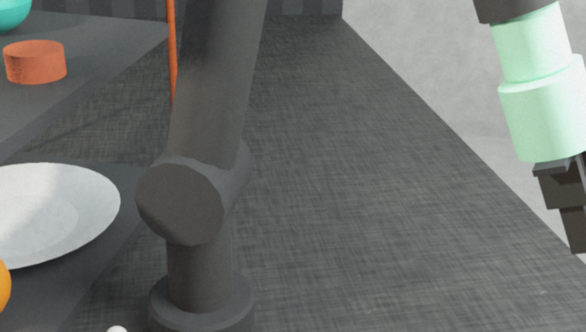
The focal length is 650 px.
The spot at pixel column 272, row 102 is more remote from the camera than the spot at pixel column 6, row 256 by 486 mm.
Along the camera's viewing axis, the spot at pixel column 196, row 251 is 596 mm out.
Looking through the camera, the cylinder at column 34, row 61 is about 610 mm away.
In this photo, of the spot at pixel column 541, row 209 and the spot at pixel column 12, row 266, the one closer to the camera is the spot at pixel column 12, row 266.
